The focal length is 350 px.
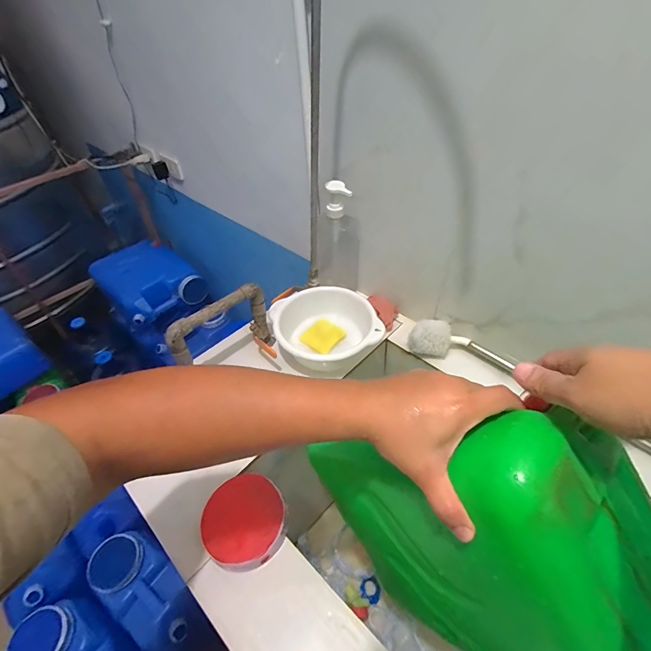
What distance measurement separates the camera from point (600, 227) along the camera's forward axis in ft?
1.639

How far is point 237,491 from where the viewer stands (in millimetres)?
514

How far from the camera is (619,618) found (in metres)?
0.263

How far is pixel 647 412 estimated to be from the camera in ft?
0.704

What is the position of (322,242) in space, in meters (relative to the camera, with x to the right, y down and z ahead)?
(-0.006, -0.182, 0.783)

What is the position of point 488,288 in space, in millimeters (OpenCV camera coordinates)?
(295, -67, 641)

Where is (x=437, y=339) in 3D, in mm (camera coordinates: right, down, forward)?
(218, 28, 692)

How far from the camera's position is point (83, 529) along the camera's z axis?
0.961m

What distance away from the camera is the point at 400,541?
0.415 m

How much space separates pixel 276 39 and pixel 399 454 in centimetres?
130.7

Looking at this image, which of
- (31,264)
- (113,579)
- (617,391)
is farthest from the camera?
(31,264)

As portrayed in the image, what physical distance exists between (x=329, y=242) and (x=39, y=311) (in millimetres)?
1402

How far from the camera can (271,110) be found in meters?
1.446

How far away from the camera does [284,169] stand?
1.717 metres

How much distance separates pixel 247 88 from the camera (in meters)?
1.337

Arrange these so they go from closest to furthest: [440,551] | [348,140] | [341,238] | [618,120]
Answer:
[440,551], [618,120], [348,140], [341,238]

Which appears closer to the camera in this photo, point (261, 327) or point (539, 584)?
point (539, 584)

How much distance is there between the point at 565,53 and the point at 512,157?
0.127 meters

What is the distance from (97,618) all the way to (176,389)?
976mm

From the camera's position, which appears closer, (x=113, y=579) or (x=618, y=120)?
(x=618, y=120)

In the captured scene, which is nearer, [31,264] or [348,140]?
[348,140]

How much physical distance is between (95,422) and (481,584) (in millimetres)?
349

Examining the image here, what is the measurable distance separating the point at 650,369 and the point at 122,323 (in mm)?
1818
